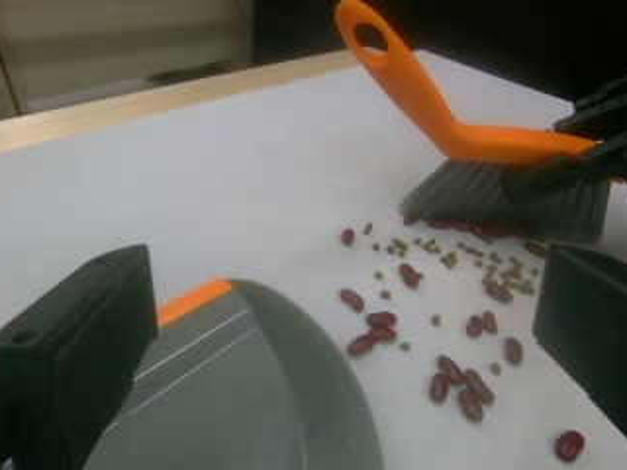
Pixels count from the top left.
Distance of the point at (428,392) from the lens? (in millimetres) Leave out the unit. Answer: 201
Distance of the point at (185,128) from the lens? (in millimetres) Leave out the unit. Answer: 370
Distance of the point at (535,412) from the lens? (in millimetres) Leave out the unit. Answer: 201
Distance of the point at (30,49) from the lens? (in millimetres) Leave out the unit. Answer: 1191
